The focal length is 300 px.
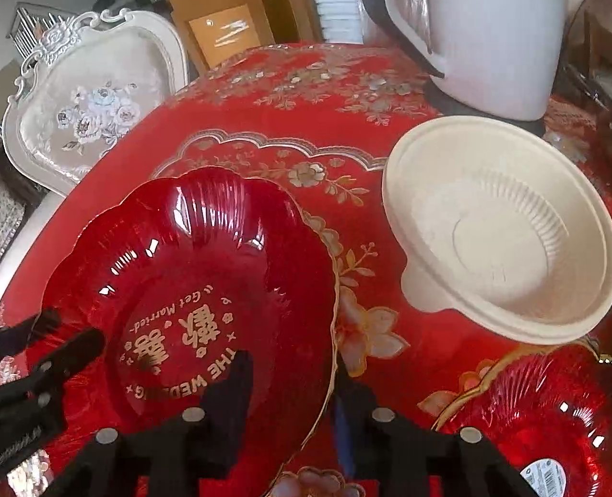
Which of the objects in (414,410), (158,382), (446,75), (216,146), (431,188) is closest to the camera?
(414,410)

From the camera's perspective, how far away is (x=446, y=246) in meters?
0.16

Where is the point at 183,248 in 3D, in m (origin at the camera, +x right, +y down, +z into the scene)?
(-0.083, -0.002, 0.190)

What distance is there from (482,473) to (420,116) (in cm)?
27.4

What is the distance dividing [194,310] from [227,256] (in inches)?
1.56

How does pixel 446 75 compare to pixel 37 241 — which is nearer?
pixel 446 75

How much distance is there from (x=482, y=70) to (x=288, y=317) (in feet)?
0.82

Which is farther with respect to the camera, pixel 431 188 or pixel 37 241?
pixel 37 241

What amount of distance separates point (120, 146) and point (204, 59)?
2.695 feet

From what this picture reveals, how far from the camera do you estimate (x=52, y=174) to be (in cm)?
50.2

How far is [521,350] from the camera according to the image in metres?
0.10

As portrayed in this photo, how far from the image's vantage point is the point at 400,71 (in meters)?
0.31

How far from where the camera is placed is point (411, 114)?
0.812 ft

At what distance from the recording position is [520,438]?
0.295 ft

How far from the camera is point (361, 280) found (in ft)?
0.53

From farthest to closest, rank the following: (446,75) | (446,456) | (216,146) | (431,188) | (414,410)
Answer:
(216,146)
(446,75)
(431,188)
(414,410)
(446,456)

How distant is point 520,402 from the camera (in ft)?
0.30

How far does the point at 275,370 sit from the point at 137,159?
302 millimetres

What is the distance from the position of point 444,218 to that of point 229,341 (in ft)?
0.49

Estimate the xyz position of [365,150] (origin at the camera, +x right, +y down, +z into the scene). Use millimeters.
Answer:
(48, -79, 225)

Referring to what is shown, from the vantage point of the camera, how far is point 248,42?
2.580ft

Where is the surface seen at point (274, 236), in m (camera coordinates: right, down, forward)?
(-0.018, -0.007, 0.166)

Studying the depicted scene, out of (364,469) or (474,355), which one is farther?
(474,355)
